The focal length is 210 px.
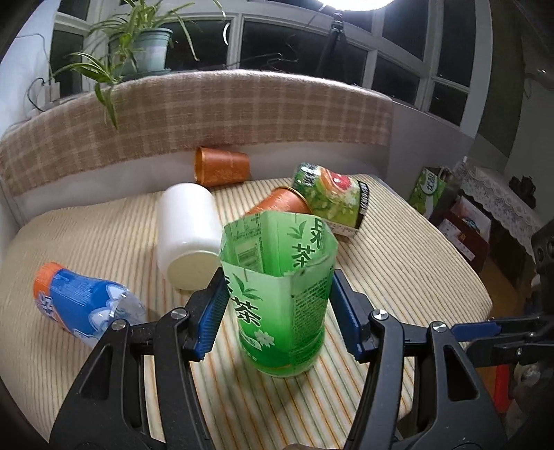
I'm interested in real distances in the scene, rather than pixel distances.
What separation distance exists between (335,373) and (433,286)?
192 millimetres

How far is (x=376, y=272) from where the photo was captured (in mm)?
247

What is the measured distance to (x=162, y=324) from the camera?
0.067 meters

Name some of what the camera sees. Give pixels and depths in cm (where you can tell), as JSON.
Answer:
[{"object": "white cup", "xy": [187, 235], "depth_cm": 16.8}, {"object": "grapefruit-print cup", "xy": [329, 201], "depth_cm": 24.8}, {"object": "blue cup", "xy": [80, 305]}, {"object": "striped tablecloth", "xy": [398, 263], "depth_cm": 26.2}, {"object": "green cup", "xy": [280, 294], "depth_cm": 8.7}]

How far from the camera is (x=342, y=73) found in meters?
1.105

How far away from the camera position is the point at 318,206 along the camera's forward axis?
25.0 cm

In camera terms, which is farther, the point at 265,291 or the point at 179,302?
the point at 179,302

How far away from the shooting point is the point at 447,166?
28.17 inches

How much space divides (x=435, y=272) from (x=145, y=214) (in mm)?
449

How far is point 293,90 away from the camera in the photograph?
1.085 ft

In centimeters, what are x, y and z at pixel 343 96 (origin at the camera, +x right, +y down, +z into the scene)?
(13.5, -25.4, 36.9)

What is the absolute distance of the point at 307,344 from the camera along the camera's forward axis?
116mm

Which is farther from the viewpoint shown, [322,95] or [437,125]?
[437,125]

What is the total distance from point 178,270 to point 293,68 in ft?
4.064

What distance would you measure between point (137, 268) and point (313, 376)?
0.219 meters

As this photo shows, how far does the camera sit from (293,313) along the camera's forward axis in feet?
0.311

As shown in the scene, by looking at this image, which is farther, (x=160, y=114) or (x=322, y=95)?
(x=322, y=95)

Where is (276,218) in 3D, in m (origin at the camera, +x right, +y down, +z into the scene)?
(0.000, -0.001, 0.123)
